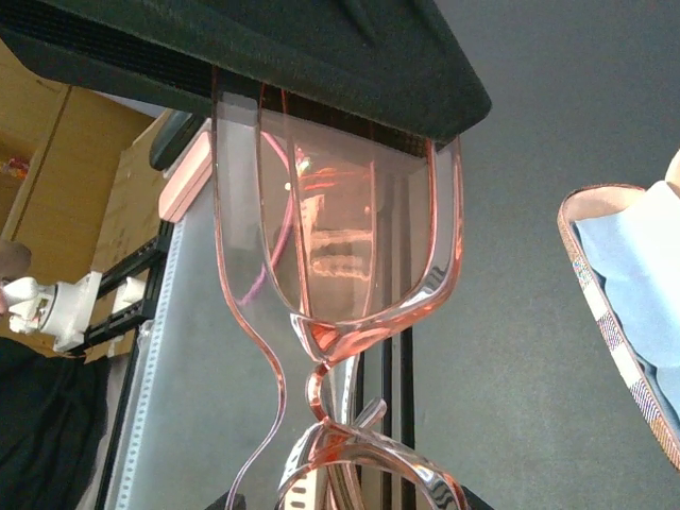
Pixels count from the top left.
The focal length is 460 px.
Query: Relative to the camera, is the spot at pixel (x=17, y=145) nearer than the spot at pixel (x=174, y=91)?
Result: no
Query: need distance the spot at pixel (x=260, y=142) to the spot at pixel (x=157, y=67)
Measure in centimeters.
Result: approx. 3.1 centimeters
Query: Please tell me the depth of the spot at pixel (x=157, y=67) as seen from the camera. Measure in centimeters.
Result: approx. 9.3 centimeters
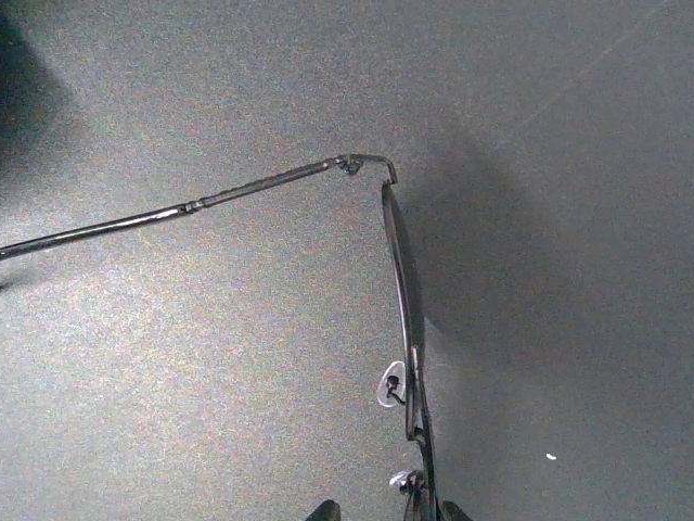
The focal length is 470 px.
Query: need distance the spot at pixel (x=329, y=394) to the spot at pixel (x=598, y=458)
Measure in centimeters.
Result: approx. 9.2 centimeters
Query: Please tell me the depth of the spot at pixel (x=355, y=180) as seen from the camera. Measure in centimeters.
Result: approx. 14.7 centimeters
